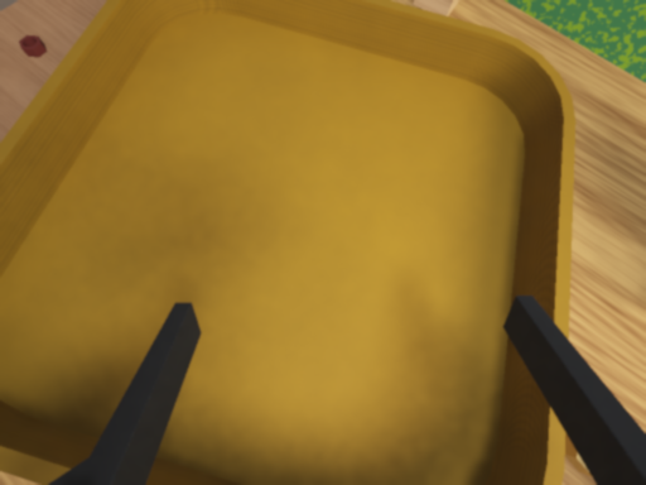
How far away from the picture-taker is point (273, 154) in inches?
8.72

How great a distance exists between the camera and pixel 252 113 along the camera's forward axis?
231 mm

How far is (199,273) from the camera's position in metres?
0.192

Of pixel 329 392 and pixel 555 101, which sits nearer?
pixel 329 392

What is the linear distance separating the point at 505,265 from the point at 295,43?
0.219m

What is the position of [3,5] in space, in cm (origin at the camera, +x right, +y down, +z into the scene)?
(-115.3, -85.3, 120.1)

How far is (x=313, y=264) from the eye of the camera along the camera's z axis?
19.9 cm

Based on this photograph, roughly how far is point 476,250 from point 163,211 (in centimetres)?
19.5

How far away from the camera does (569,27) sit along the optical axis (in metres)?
0.469

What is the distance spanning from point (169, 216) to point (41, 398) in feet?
0.364

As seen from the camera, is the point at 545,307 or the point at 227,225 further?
the point at 227,225

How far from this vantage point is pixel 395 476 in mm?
166

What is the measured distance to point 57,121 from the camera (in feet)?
0.622

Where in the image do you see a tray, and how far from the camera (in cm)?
(289, 243), 20.2 cm

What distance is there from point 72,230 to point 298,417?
0.167m

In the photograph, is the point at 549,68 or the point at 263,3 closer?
the point at 549,68

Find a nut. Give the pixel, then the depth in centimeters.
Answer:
[33,46], 23.2 centimeters

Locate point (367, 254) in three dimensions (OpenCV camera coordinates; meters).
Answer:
(0.027, 0.007, 0.203)

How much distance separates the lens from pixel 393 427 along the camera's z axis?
173 mm
